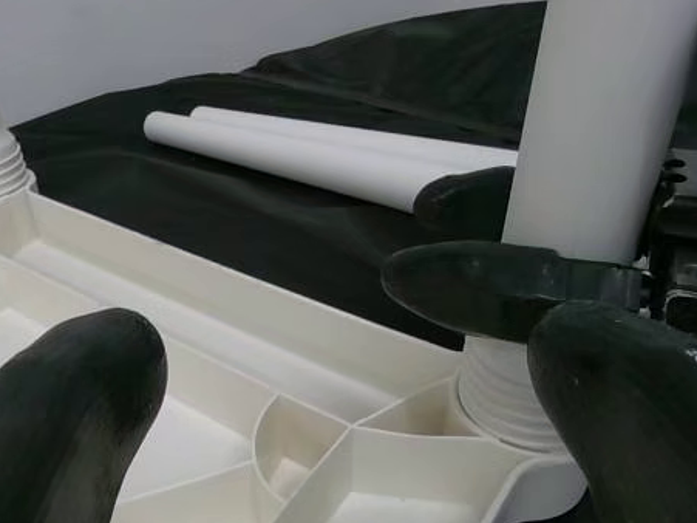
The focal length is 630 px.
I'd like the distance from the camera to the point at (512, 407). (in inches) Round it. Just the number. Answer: 8
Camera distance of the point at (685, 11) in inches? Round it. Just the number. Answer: 6
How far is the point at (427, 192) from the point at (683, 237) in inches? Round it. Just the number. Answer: 4
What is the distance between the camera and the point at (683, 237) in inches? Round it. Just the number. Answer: 6
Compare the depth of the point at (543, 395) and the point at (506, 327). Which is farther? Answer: point at (506, 327)
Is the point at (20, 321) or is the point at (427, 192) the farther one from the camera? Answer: point at (20, 321)
